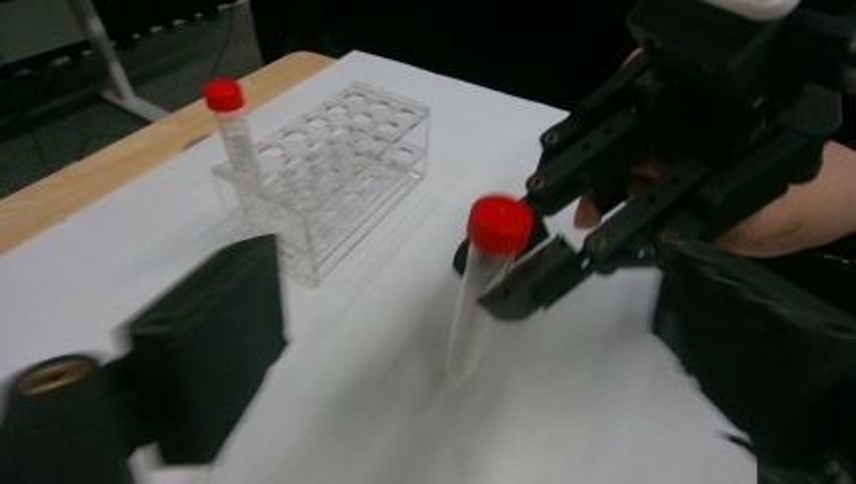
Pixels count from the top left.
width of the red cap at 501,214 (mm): 21
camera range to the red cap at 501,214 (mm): 146
